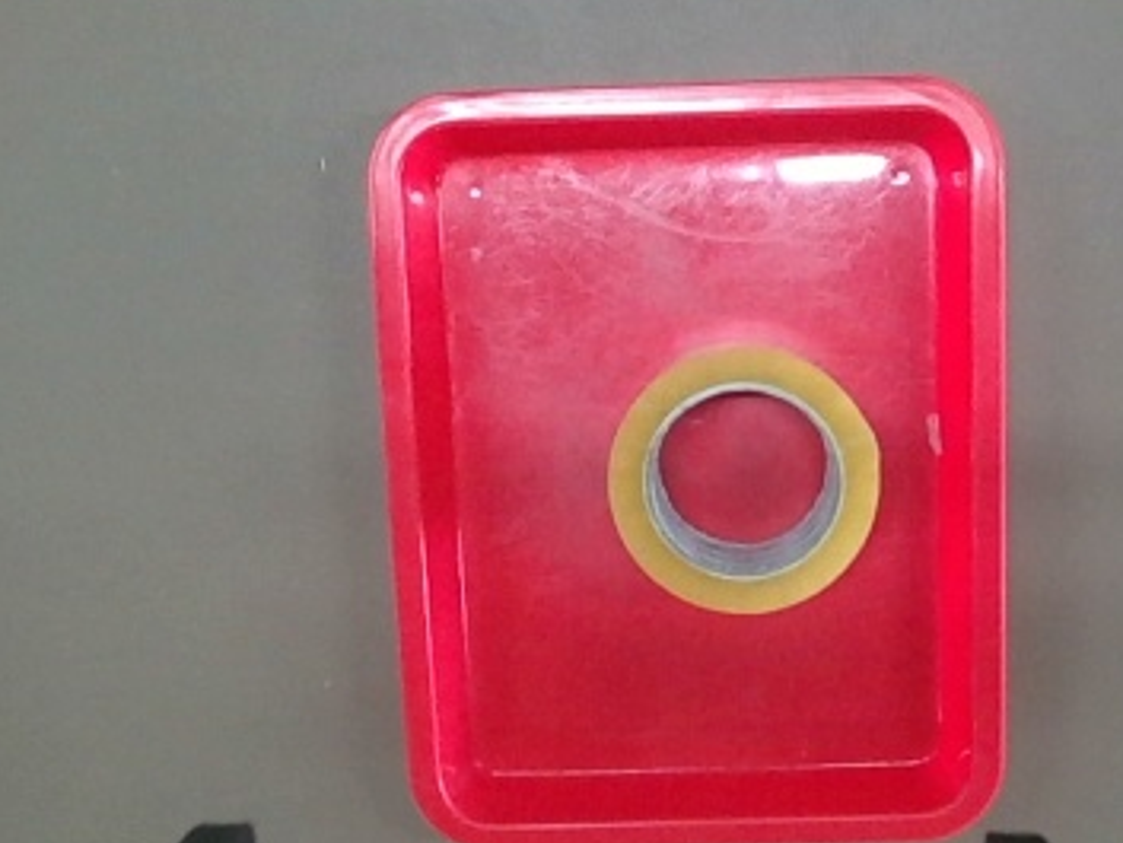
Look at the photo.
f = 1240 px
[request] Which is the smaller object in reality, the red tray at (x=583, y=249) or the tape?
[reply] the tape
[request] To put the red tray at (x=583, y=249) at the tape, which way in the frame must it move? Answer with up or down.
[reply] down
